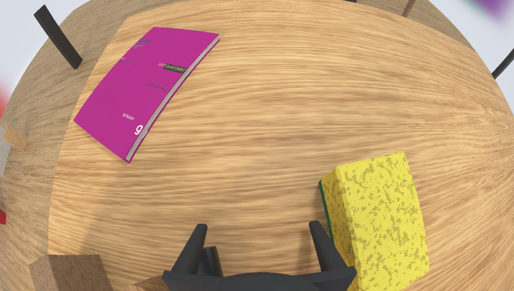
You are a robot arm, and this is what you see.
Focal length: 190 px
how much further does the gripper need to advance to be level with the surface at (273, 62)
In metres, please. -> Around 0.127 metres to go.
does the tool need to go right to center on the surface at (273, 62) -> yes
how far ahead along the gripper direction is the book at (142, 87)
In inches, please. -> 3.8 inches from the fingertips.
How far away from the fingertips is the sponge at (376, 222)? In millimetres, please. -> My estimate: 78 millimetres.
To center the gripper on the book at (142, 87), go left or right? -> Left, that's it.
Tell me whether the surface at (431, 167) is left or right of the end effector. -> Right for the surface at (431, 167).
